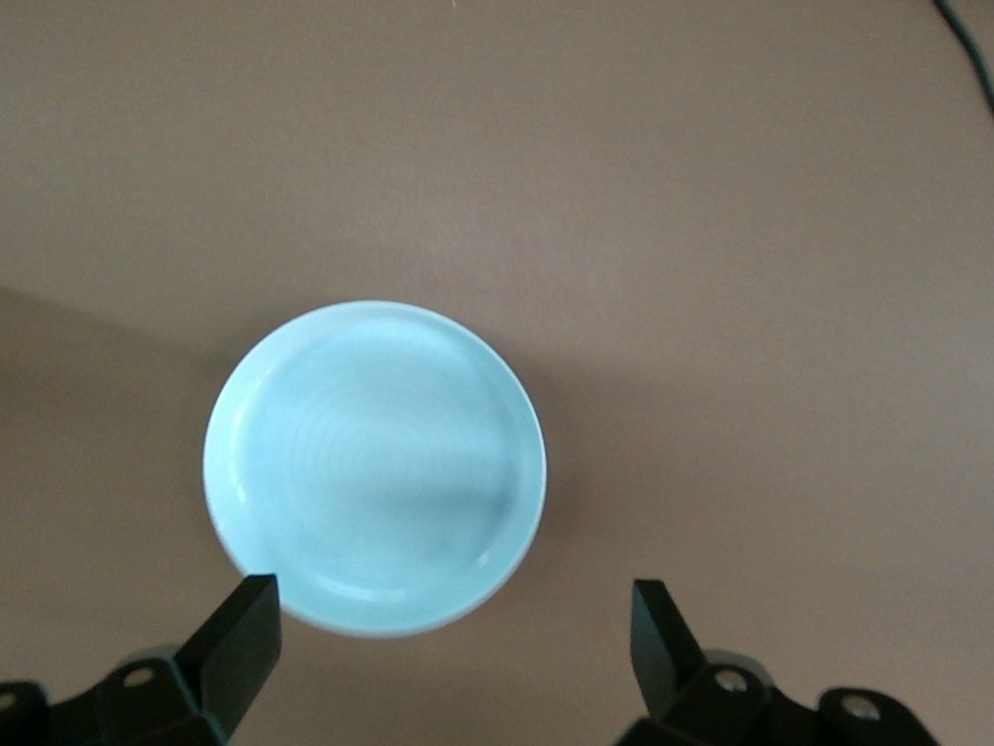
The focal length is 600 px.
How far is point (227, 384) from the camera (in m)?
0.326
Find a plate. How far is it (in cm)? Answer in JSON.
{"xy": [375, 451], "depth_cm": 34.2}
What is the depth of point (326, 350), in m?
0.333
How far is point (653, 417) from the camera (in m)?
0.345
